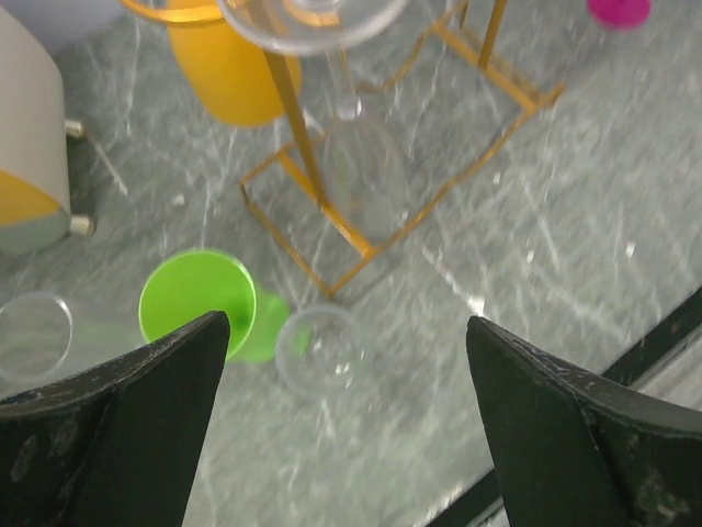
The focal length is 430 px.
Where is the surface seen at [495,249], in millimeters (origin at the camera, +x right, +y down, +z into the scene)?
(158, -18, 465)

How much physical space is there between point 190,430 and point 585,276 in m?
0.45

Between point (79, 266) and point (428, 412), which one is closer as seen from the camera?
point (428, 412)

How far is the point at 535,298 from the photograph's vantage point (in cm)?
45.2

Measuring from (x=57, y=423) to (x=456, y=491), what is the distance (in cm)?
42.7

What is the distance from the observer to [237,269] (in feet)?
1.05

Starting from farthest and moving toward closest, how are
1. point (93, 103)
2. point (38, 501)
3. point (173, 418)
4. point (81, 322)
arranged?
1. point (93, 103)
2. point (81, 322)
3. point (173, 418)
4. point (38, 501)

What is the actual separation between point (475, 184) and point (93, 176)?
0.45 metres

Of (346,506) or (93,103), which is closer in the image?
(346,506)

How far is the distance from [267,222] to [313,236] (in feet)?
0.18

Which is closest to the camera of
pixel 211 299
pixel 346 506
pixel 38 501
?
pixel 38 501

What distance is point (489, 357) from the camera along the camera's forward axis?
0.12 metres

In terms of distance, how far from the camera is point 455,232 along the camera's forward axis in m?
0.47

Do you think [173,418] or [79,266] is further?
[79,266]

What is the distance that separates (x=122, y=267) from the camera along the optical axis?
0.48 meters

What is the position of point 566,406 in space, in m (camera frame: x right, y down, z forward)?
(0.041, 0.027, 0.081)

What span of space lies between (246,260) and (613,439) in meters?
0.44

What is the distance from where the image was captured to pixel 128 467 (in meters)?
0.09

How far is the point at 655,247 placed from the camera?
45.7cm

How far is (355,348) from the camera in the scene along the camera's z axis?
0.45 metres

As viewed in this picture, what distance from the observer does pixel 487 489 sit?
41.7 centimetres

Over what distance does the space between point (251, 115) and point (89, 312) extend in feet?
0.57

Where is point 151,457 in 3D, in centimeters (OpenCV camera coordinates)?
(-4.4, 4.3, 9.6)
